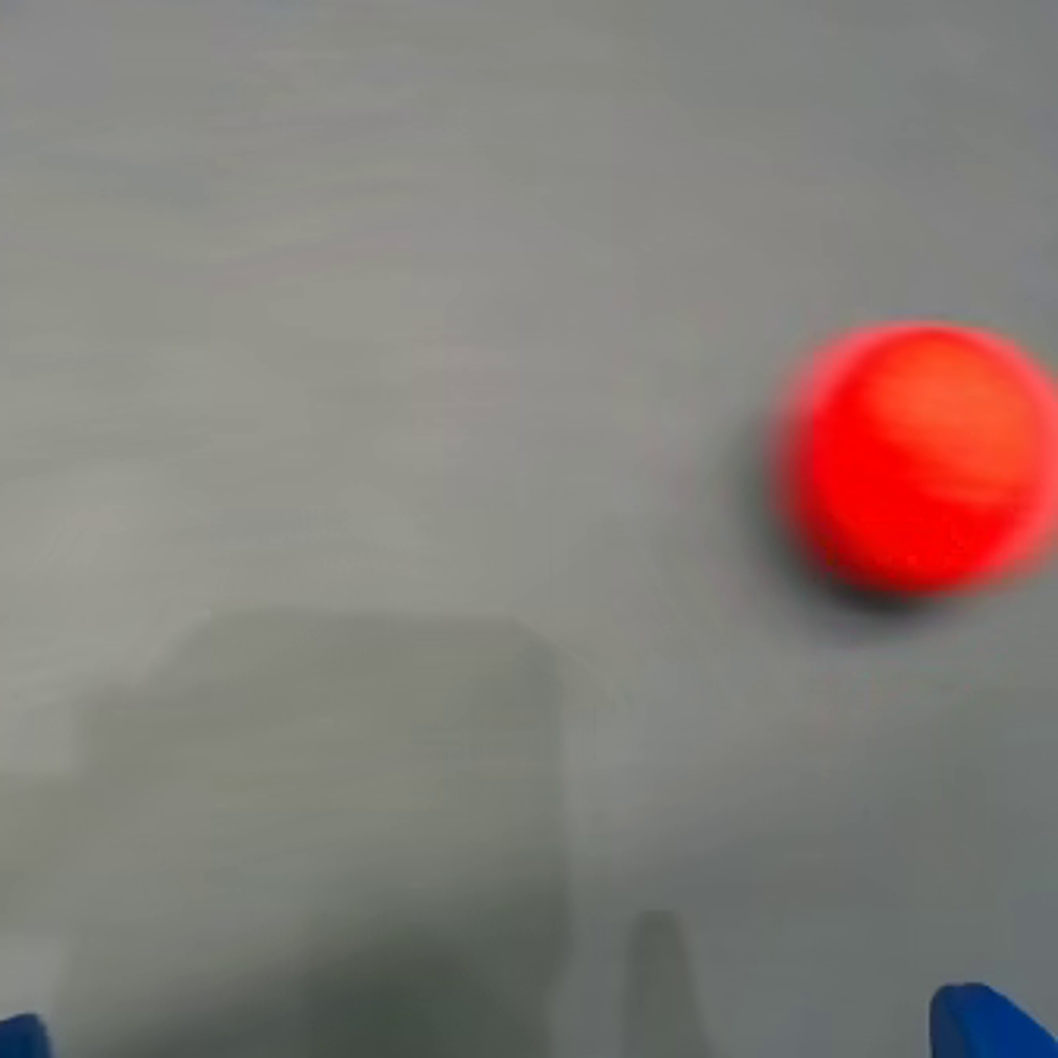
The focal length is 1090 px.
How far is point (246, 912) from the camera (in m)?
0.12
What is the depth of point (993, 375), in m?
0.12
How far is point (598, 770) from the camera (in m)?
0.13
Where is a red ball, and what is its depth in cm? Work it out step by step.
Location: (933, 450)
Endpoints: (929, 324), (929, 594)
Apparent size = 594 − 324 = 270 px
Real size ≈ 3.1 cm
Depth = focal length × real size ÷ apparent size = 1090 × 3.1 ÷ 270 = 12.5 cm
